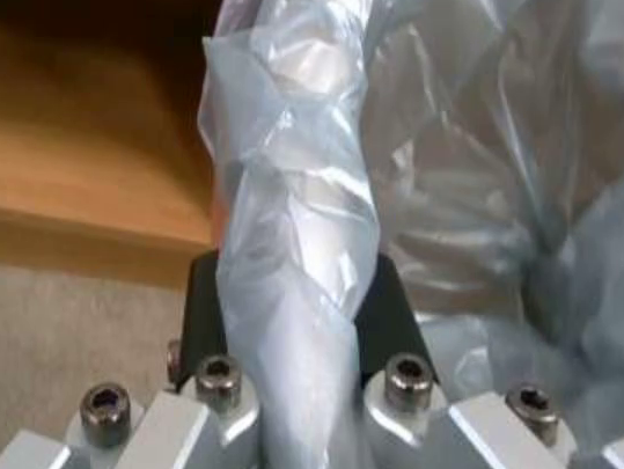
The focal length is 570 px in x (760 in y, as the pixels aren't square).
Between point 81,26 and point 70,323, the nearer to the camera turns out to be point 70,323.
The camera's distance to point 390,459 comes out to 0.097m.
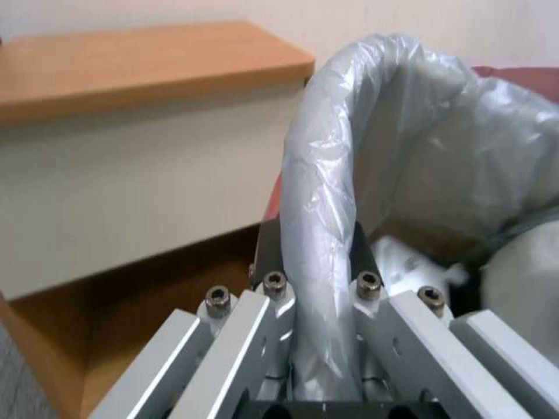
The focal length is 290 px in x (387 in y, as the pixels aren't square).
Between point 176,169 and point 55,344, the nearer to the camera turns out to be point 176,169.
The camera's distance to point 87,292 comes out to 0.541m.
